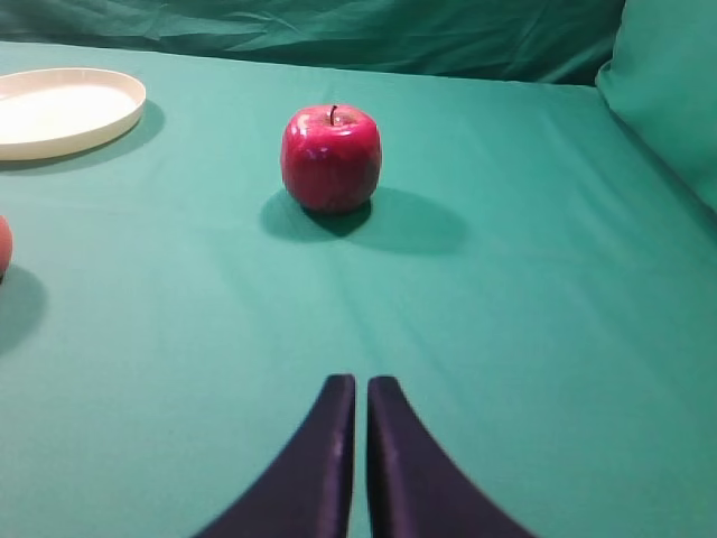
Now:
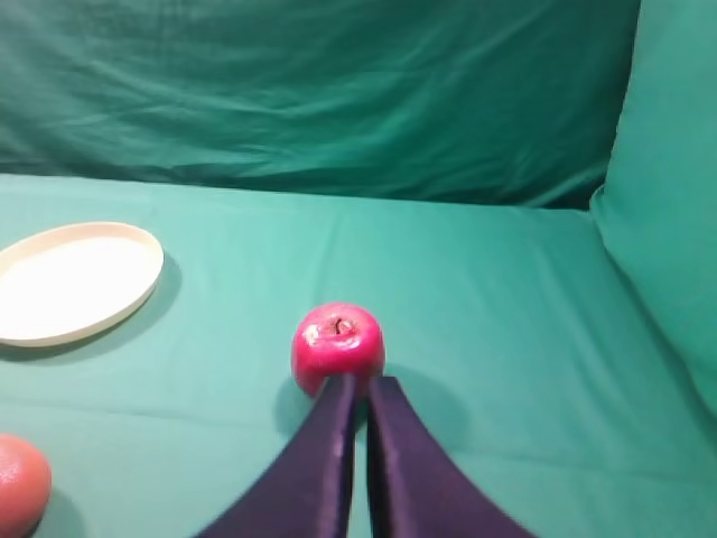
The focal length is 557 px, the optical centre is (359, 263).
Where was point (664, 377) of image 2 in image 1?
[673, 201]
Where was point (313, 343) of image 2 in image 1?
[305, 130]
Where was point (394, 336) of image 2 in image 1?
[391, 167]
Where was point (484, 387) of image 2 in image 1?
[484, 205]
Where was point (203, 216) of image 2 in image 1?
[191, 76]
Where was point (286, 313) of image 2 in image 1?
[276, 147]
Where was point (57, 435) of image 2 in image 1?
[27, 228]
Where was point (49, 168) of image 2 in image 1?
[31, 39]
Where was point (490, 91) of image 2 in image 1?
out of view
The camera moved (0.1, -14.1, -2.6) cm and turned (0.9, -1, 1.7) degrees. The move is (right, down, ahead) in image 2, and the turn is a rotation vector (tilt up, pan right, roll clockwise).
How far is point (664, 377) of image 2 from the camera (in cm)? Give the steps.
In image 1: (673, 201)
Lens distortion: small
With the camera's turn undone = (673, 201) rotated by (-0.9, 1, -1.7) degrees = (683, 200)
Shift in y = 200 - 377 = -177 px
Pixels from centre = 200 - 263 = -63 px
Depth = (focal length * move down - pixels from centre * move ahead) / shift = (557 * (-14.1) - (-63) * (-2.6)) / (-177) = (-7853.7 - 163.8) / (-177) = -8017.5 / (-177) = 45.3 cm
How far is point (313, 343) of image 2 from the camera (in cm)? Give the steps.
In image 1: (305, 130)
Lens distortion: small
With the camera's turn undone = (305, 130) rotated by (-0.9, 1, -1.7) degrees = (311, 141)
Shift in y = 141 - 343 = -202 px
Pixels from centre = 141 - 263 = -122 px
Depth = (focal length * move down - pixels from centre * move ahead) / shift = (557 * (-14.1) - (-122) * (-2.6)) / (-202) = (-7853.7 - 317.2) / (-202) = -8170.9 / (-202) = 40.4 cm
